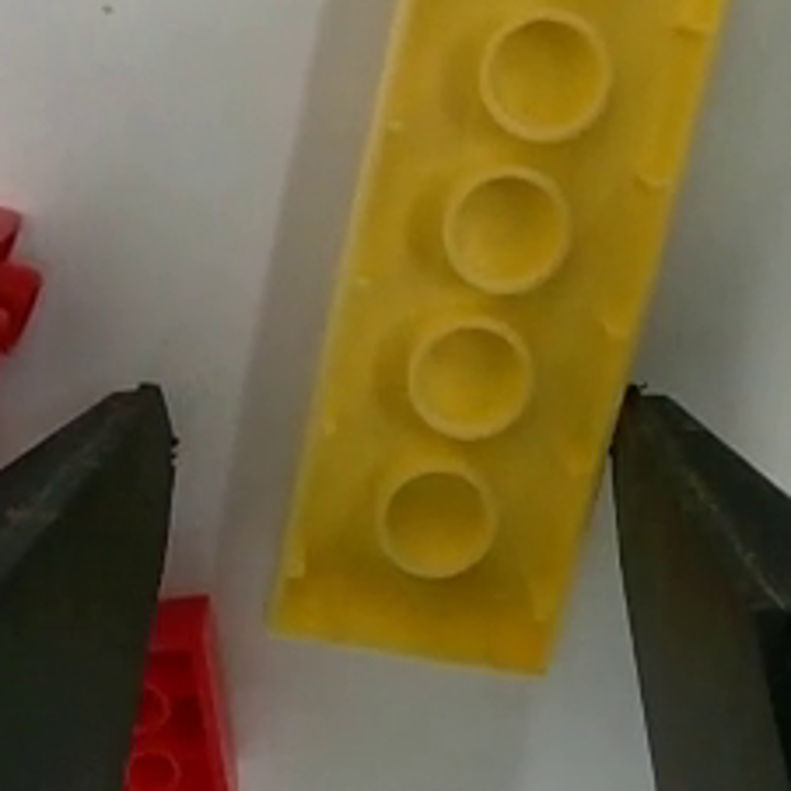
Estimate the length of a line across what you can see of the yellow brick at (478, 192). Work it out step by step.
Physical span ≈ 3.1 cm
Endpoints: (364, 167), (661, 234)
Span in pixels = sqrt((661 - 364)^2 + (234 - 167)^2) = 304 px
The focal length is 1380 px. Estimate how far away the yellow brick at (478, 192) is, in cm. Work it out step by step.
Depth = focal length * physical span / span in pixels = 1380 * 3.1 / 304 = 14.1 cm
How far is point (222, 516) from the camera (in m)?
0.155
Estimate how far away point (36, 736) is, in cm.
10.3
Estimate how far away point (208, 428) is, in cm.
15.2
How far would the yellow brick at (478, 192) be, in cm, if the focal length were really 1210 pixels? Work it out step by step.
Depth = focal length * physical span / span in pixels = 1210 * 3.1 / 304 = 12.3 cm
